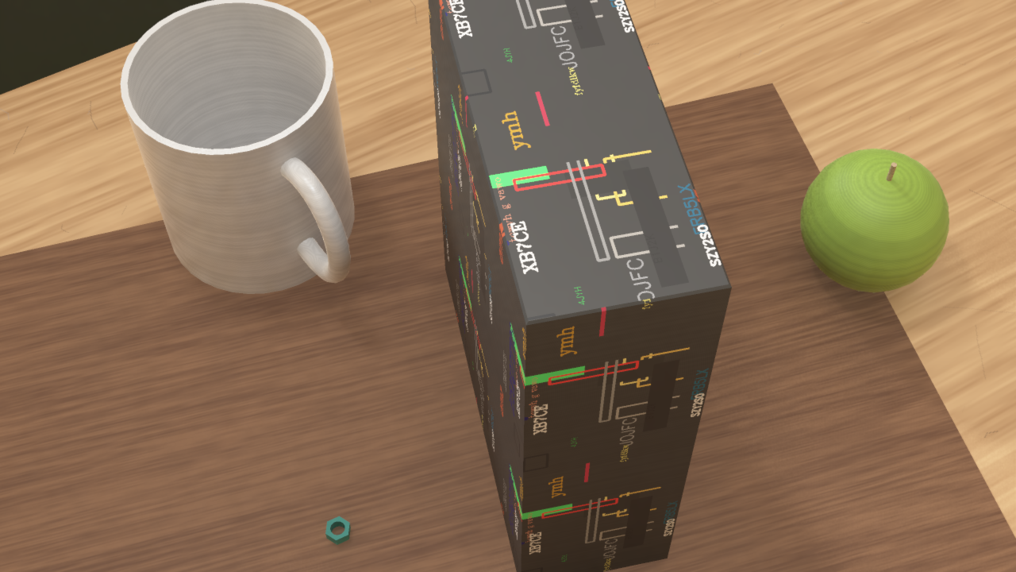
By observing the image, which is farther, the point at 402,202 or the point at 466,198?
the point at 402,202

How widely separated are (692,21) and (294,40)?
0.788ft

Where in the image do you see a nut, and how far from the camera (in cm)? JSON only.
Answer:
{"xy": [335, 523], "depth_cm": 59.2}

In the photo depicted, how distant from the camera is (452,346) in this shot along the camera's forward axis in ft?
2.12

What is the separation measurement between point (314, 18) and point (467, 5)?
11.91 inches

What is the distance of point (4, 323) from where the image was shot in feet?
2.14

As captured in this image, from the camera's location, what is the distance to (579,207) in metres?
0.43

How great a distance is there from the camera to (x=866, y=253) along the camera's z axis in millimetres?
620

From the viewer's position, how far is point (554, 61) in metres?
0.47

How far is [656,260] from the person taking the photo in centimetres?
42.2

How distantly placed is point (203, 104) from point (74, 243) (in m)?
0.09

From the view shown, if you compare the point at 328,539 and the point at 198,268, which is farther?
the point at 198,268

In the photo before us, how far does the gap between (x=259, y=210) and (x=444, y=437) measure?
0.424 ft

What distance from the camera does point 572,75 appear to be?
0.47 metres

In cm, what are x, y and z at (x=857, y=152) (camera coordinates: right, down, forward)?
(16.1, -6.1, 64.1)

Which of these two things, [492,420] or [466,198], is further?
[492,420]

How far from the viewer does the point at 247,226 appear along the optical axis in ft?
2.03

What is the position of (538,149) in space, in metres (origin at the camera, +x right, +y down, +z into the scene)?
(0.010, -0.044, 0.447)
